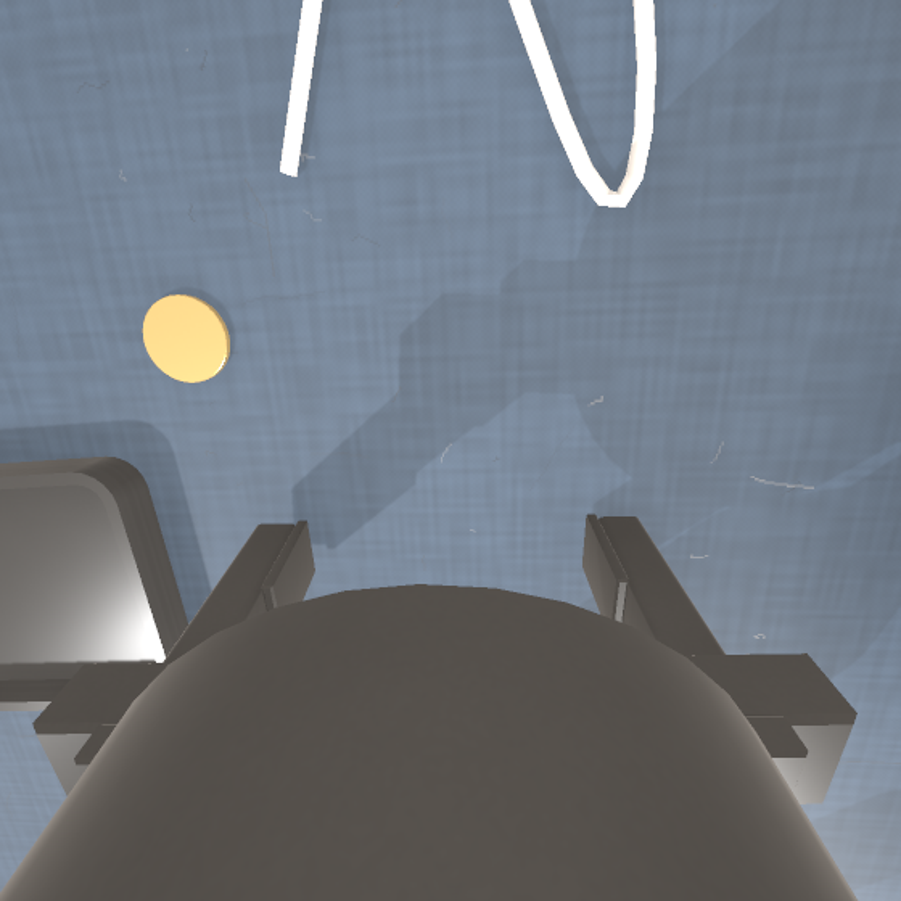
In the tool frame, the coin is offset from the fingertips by 6.2 cm left, 5.0 cm up and 0.9 cm forward.
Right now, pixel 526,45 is 10.7 cm from the gripper tips.
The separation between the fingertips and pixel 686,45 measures 11.6 cm.
